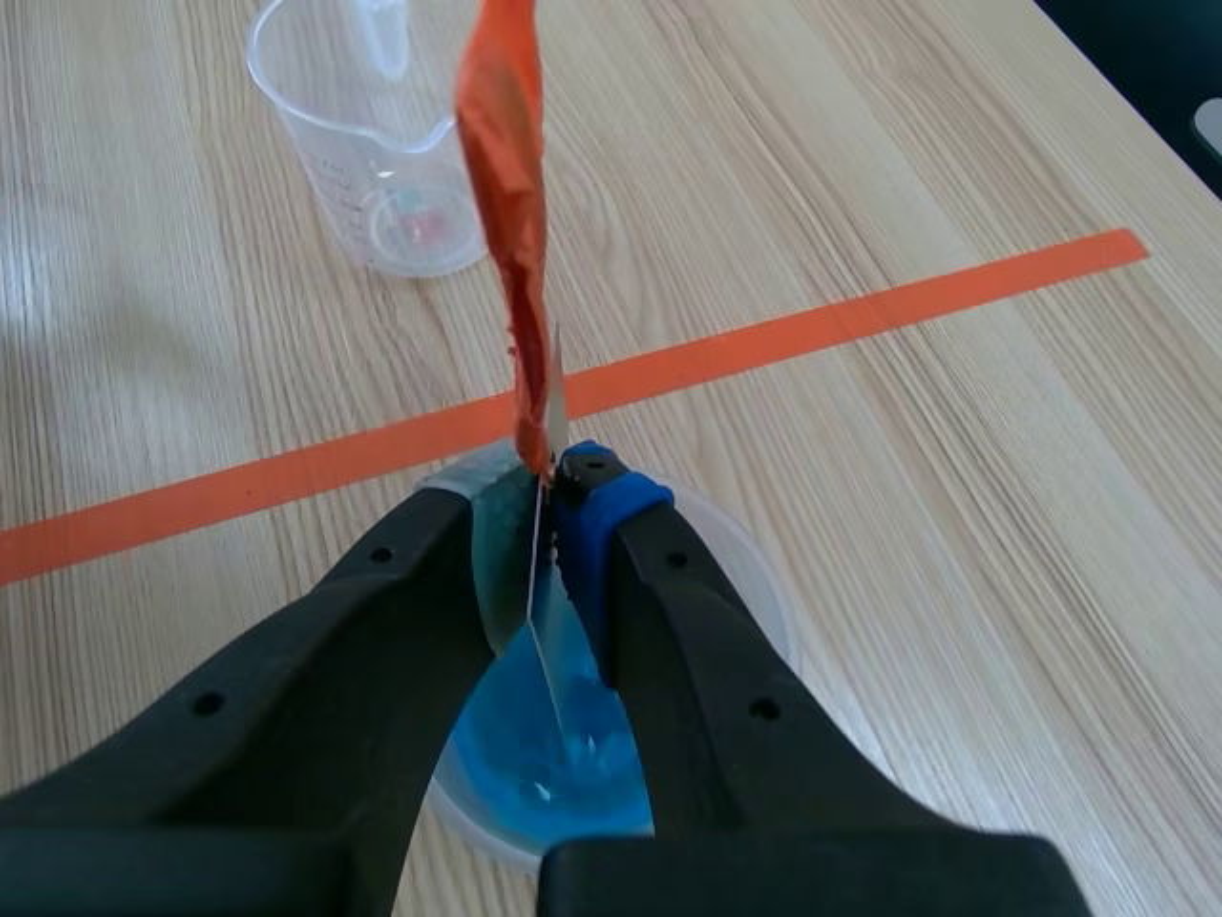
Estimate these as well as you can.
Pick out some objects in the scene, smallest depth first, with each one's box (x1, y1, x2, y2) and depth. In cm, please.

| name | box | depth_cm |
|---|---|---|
| orange tape strip | [0, 229, 1148, 586] | 26.2 |
| clear plastic measuring cup | [246, 0, 485, 277] | 29.8 |

